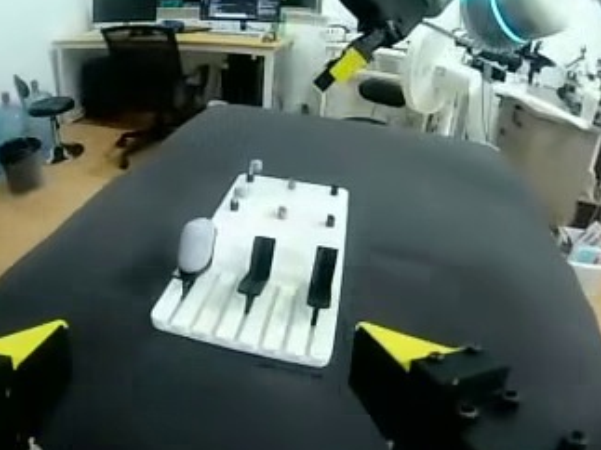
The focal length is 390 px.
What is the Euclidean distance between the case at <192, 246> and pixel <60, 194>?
It comes to 189 cm.
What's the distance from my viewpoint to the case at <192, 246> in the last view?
Estimated at 34 cm.
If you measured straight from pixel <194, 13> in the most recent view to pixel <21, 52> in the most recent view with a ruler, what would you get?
Around 138 cm, point to point.
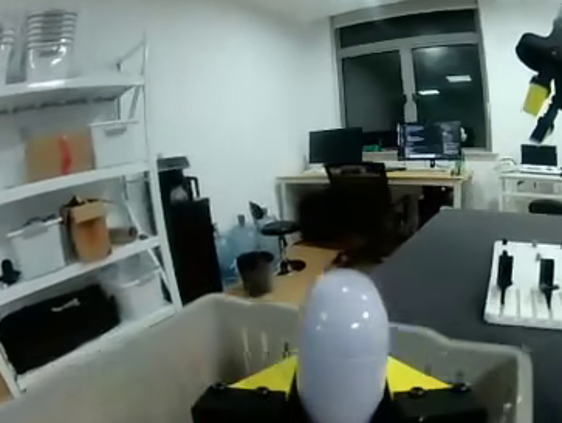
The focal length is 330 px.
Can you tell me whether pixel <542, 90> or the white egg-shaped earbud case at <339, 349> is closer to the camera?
The white egg-shaped earbud case at <339, 349> is nearer the lens.
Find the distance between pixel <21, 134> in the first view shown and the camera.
Looks like 192 cm.
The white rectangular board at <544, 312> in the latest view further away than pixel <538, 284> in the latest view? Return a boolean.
False
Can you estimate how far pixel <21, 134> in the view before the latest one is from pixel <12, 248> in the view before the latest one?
Estimated: 96 cm.
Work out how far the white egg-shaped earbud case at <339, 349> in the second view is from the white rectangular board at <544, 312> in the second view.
Approximately 33 cm.
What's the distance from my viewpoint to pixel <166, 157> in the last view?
About 222 cm.
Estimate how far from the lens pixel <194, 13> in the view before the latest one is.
267 cm or so.
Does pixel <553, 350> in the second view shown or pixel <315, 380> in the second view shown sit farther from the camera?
Pixel <553, 350> in the second view shown is more distant.
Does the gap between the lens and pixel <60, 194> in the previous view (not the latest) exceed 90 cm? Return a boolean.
True
